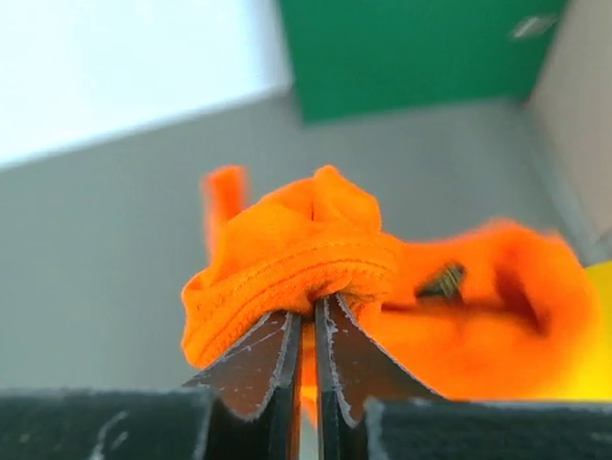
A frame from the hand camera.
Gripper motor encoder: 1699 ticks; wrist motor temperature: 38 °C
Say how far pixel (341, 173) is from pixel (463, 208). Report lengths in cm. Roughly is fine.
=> approx. 15 cm
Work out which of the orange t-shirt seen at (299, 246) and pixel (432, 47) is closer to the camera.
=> the orange t-shirt seen at (299, 246)
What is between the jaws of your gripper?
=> A bunched-up piece of orange fabric
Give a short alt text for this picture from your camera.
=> Robot gripper pinching bright orange fabric
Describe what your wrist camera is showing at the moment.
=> My dark gripper jaws are closed on a piece of bright orange fabric, which is bunched up between them and trails off to the right. Behind it is a blurry grey surface, with a green panel and a white area at the top. Something bright yellow shows at the right edge.
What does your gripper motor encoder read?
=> My gripper motor encoder reads 1699 ticks.
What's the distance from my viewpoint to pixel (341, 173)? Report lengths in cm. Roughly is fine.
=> approx. 63 cm
